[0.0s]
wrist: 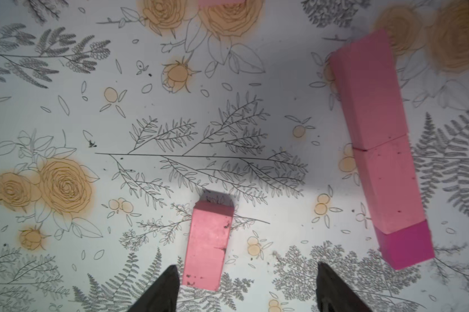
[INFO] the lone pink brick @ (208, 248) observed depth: 5.4 inches
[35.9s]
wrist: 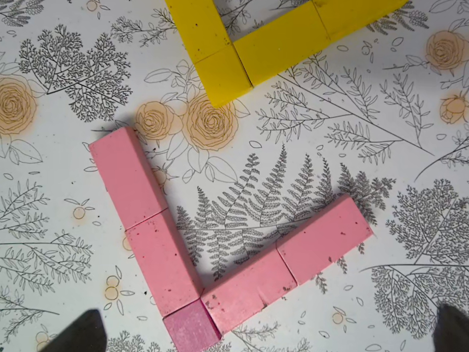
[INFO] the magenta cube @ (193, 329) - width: 1.2 inches
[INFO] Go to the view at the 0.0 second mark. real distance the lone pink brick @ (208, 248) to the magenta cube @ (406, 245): 5.6 inches
